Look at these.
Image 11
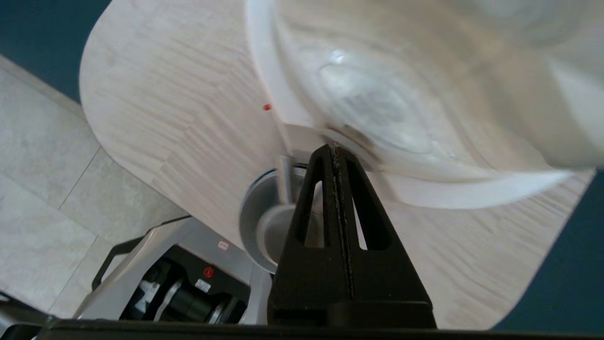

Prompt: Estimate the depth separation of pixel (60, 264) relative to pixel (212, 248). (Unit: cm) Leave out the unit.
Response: 26.3

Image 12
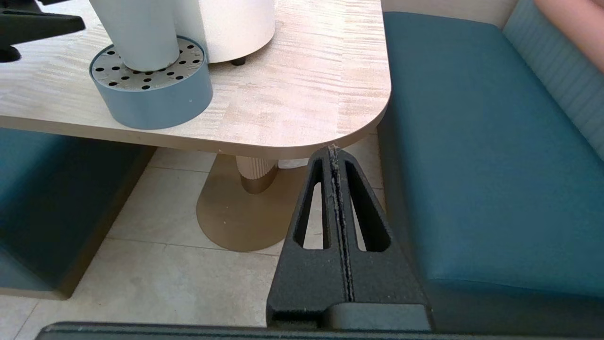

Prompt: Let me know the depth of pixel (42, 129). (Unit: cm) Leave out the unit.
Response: 33.8

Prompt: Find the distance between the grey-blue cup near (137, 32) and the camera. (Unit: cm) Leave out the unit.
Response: 29.3

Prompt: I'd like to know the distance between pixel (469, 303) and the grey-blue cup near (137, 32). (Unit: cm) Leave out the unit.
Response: 69.2

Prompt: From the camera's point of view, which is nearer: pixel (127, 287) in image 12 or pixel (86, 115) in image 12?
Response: pixel (86, 115) in image 12

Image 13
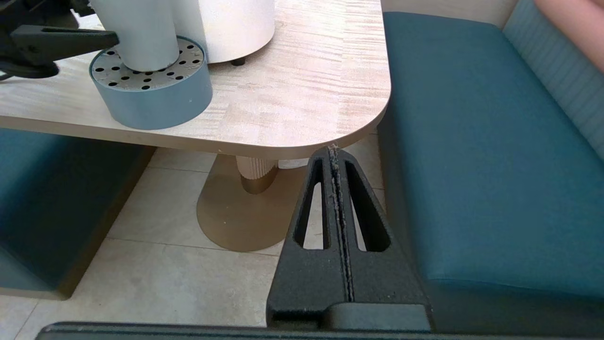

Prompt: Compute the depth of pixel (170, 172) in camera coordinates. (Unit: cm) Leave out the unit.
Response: 117.3

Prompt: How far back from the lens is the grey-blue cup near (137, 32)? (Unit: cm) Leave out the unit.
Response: 29.1

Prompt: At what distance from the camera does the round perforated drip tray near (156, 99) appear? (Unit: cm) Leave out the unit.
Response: 30.4

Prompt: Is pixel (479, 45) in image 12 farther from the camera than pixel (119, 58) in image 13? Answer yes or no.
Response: yes

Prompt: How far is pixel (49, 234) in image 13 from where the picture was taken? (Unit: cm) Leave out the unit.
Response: 75.9

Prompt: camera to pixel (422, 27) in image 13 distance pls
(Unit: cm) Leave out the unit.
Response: 115.6

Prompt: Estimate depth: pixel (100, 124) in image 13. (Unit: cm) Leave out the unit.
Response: 32.0

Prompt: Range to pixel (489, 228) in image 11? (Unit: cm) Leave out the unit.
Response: 34.8

